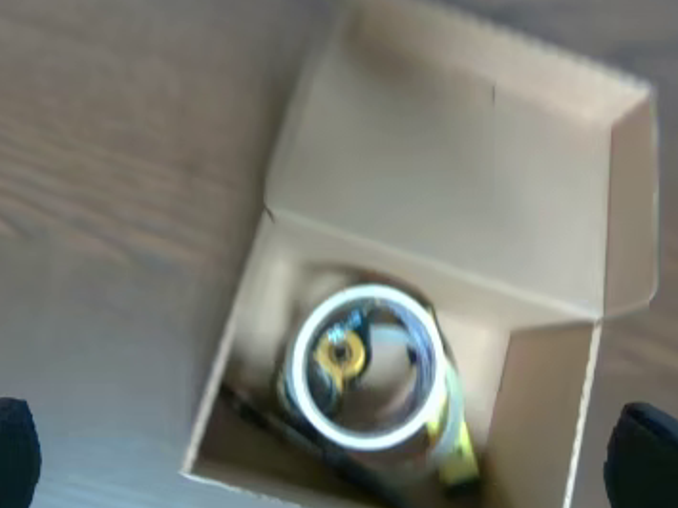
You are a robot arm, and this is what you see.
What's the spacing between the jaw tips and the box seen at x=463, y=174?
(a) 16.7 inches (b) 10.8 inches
(b)

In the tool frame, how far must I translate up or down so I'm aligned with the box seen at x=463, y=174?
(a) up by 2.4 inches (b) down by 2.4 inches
(b)

